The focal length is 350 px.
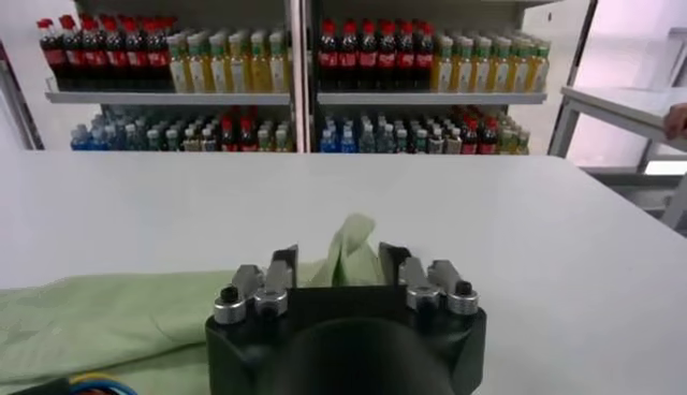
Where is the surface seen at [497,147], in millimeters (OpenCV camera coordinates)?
(611, -209, 1426)

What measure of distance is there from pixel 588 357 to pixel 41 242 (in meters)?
0.500

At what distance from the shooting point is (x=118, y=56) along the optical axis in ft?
4.079

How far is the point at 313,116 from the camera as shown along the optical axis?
4.251ft

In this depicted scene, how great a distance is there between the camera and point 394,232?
1.270 ft

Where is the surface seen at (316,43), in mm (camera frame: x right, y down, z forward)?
(-110, -546, 1232)

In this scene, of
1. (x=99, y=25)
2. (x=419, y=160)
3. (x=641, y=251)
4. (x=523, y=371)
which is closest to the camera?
(x=523, y=371)

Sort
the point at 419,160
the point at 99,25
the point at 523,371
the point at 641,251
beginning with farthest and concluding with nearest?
the point at 99,25 > the point at 419,160 > the point at 641,251 > the point at 523,371

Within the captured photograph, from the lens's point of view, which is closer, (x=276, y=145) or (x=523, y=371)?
(x=523, y=371)

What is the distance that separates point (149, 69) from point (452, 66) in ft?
3.657

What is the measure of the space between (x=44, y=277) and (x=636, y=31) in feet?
8.230

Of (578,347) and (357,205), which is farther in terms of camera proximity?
(357,205)

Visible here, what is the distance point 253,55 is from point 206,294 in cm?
118.9

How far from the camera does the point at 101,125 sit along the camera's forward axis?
1.435 m

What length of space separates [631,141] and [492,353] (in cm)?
244.2

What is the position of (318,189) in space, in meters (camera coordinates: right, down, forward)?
(-0.039, -0.013, 0.471)

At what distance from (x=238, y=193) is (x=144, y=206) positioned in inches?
4.37

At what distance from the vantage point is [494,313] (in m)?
0.285

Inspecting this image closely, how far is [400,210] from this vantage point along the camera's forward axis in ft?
1.401

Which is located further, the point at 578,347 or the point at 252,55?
the point at 252,55

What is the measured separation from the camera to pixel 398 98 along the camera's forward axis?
1.318m

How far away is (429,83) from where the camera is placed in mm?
1352

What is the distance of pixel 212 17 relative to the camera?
4.791ft
